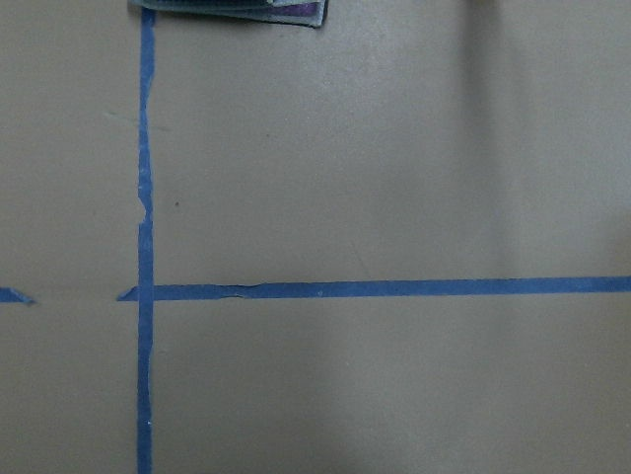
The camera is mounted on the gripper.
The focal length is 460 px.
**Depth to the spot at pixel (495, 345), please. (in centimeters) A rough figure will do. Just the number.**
29

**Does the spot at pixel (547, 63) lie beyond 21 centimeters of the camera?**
Yep

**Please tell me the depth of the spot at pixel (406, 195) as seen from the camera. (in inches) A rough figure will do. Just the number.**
12

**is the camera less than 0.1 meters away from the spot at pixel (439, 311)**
Nope

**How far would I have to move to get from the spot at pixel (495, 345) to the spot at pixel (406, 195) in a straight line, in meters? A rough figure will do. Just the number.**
0.11

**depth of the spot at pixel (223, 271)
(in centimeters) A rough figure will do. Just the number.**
30

